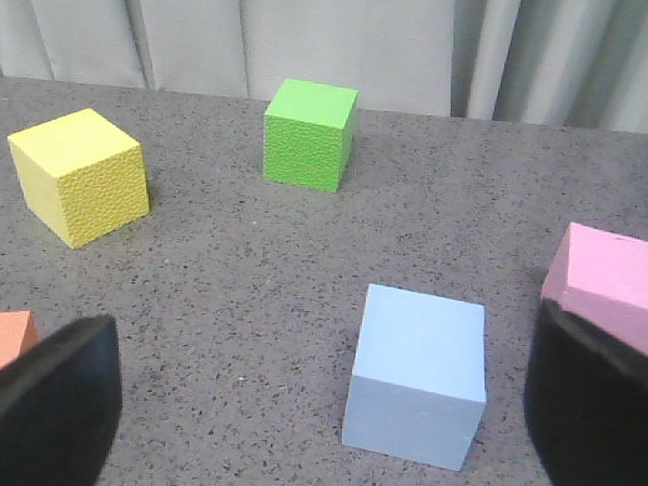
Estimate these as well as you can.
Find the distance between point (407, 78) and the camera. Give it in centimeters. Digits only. 56.4
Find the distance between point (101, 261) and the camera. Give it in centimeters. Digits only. 40.7
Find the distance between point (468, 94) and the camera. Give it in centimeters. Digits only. 59.0
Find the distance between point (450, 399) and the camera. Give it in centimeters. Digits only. 28.1
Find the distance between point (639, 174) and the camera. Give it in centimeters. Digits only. 53.4
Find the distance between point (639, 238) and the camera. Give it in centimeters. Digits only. 46.9
